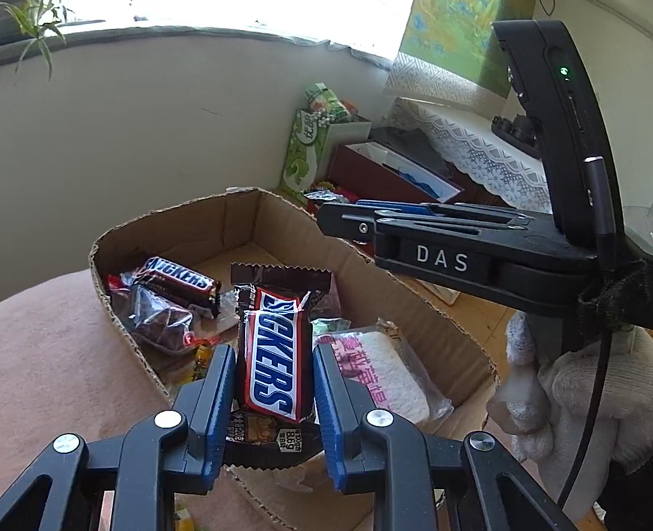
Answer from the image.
### How much distance separates the camera from pixel column 379, row 362?
20.6 cm

### How much distance separates the camera from pixel column 193, row 190?
75.4 cm

### How much distance separates the camera from pixel column 462, row 183?
109.8 cm

### How much distance separates the camera from pixel column 39, row 441?
13.6 cm

### How much distance separates the camera from pixel column 435, row 46?
103.0 cm

### How much distance separates the camera from pixel column 421, row 454?
6.8 cm

